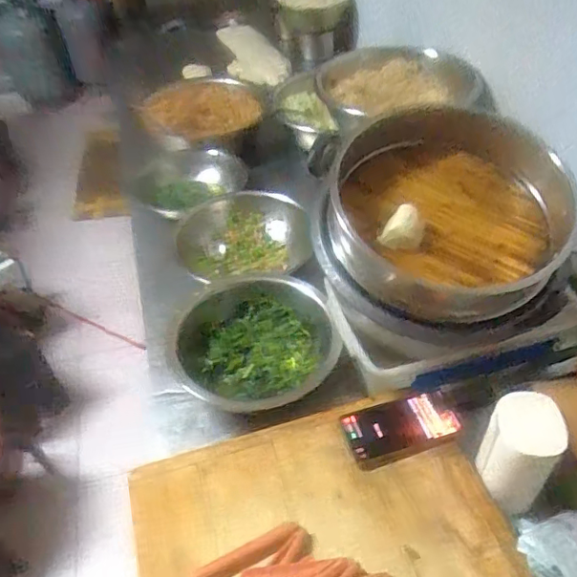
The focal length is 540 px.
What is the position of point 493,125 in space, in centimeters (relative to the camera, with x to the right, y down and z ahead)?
(31.3, -24.9, 82.9)

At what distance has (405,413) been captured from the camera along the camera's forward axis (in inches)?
29.93

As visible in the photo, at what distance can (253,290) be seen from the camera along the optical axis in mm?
945

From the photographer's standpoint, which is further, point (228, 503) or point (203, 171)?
point (203, 171)

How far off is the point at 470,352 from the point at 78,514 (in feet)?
4.47

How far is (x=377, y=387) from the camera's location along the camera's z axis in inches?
31.50

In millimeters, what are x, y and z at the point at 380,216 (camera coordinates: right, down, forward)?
(135, -106, 794)

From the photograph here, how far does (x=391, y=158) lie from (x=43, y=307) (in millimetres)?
1750

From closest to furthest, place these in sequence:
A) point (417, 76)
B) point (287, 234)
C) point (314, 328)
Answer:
point (314, 328), point (287, 234), point (417, 76)

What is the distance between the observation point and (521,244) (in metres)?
0.77

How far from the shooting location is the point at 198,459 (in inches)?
28.58

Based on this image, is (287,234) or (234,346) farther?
(287,234)

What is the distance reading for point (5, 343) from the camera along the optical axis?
1.61 m

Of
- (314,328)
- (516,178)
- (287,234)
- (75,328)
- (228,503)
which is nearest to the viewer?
(228,503)

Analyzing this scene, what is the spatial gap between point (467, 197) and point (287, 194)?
444mm

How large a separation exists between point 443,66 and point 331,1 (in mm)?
614

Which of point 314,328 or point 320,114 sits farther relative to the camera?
point 320,114

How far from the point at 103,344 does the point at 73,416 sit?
29.4 centimetres

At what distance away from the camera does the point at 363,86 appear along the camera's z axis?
4.126 feet

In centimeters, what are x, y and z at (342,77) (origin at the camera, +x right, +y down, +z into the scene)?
(12.5, -48.7, 125.6)

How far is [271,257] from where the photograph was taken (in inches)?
43.43

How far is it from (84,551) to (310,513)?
118.2 cm

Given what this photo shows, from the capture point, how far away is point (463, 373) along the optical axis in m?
0.81
